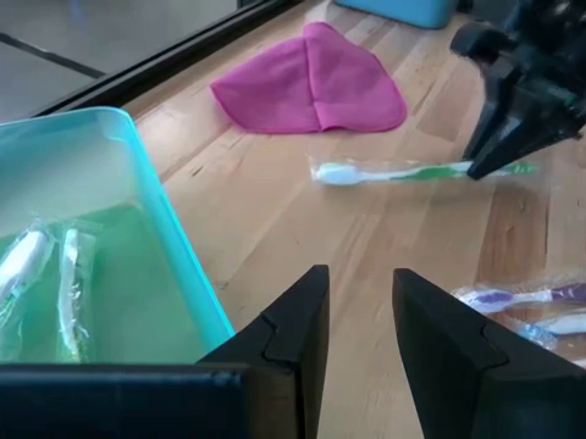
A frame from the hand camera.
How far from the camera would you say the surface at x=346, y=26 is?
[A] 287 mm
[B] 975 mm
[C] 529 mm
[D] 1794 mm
[C] 529 mm
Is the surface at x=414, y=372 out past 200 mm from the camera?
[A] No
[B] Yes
[A] No
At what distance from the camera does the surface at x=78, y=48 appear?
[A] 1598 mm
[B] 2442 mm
[B] 2442 mm
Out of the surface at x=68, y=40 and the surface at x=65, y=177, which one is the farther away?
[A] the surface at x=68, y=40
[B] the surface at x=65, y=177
[A] the surface at x=68, y=40
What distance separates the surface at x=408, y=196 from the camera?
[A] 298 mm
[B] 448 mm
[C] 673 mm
[A] 298 mm
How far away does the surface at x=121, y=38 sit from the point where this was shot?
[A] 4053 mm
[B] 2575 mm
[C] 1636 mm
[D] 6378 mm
[B] 2575 mm
